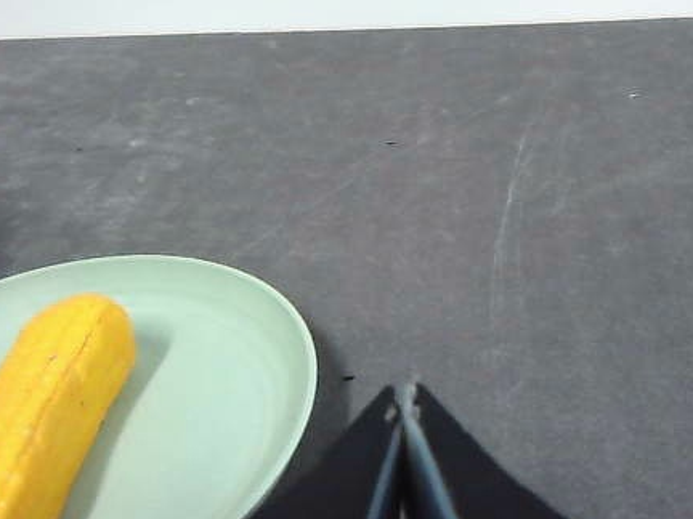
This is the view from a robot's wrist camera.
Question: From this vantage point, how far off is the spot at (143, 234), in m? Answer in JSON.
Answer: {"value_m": 0.432}

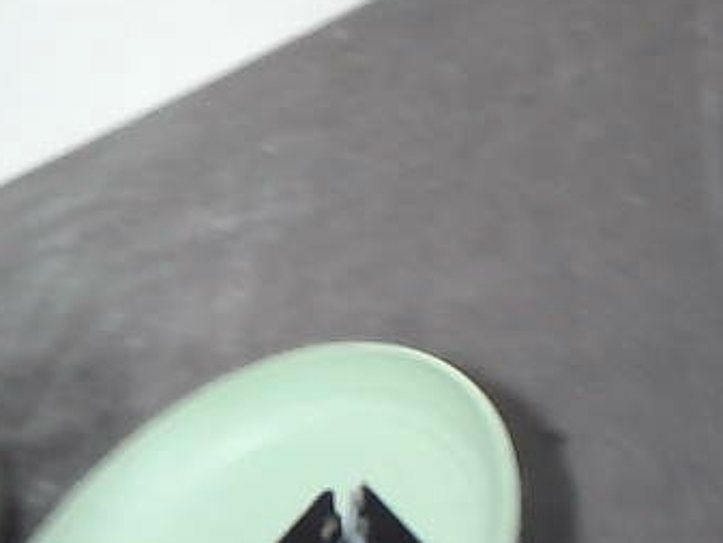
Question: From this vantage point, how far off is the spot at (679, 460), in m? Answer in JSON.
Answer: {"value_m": 0.277}

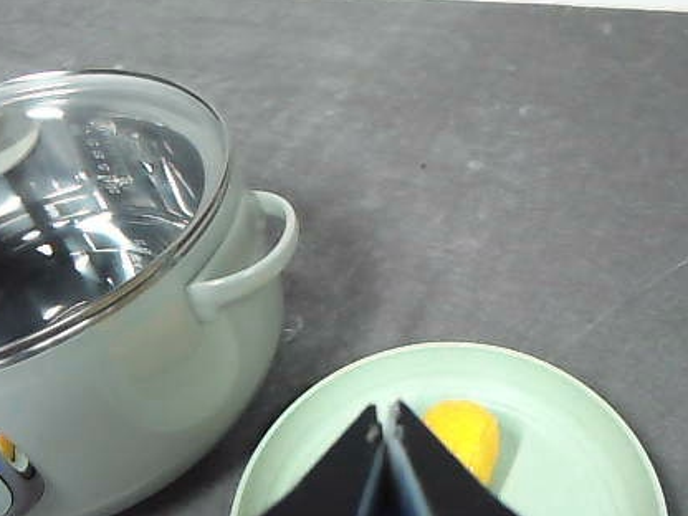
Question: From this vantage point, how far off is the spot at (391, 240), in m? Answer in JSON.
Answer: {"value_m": 0.523}

